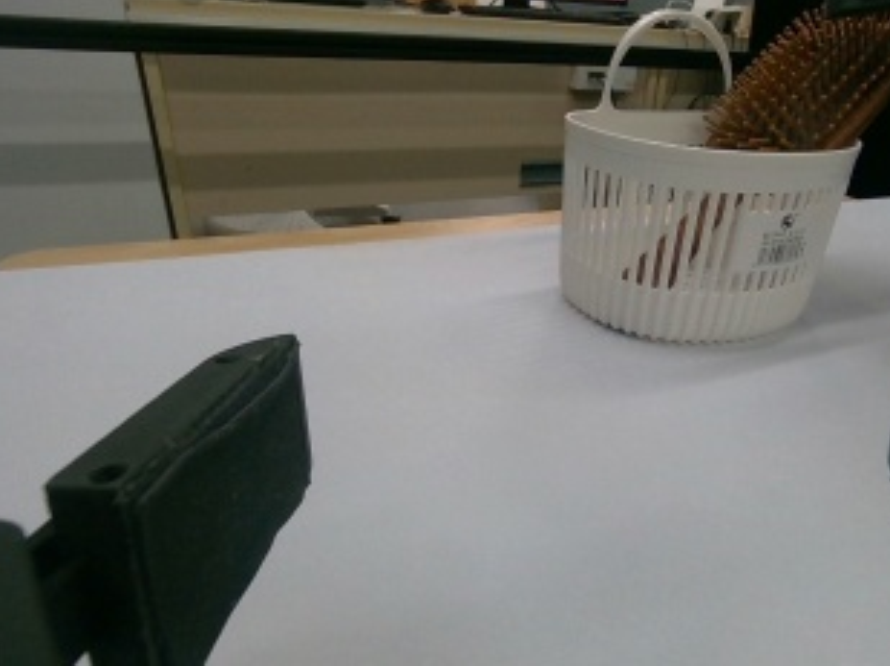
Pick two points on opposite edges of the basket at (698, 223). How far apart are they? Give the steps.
Real span: about 14.2 cm
Opposite edges: (565, 139), (828, 233)
Span in the image = sqrt((828 - 565)^2 + (233 - 139)^2) = 279 px
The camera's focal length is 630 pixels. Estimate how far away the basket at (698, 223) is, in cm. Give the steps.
Distance = focal length * real span / span in the image = 630 * 14.2 / 279 = 32.1 cm
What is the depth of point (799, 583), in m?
0.19
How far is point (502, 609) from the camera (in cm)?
17.7
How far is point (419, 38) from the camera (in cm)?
106.2
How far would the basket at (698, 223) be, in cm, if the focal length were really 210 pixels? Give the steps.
Distance = focal length * real span / span in the image = 210 * 14.2 / 279 = 10.7 cm
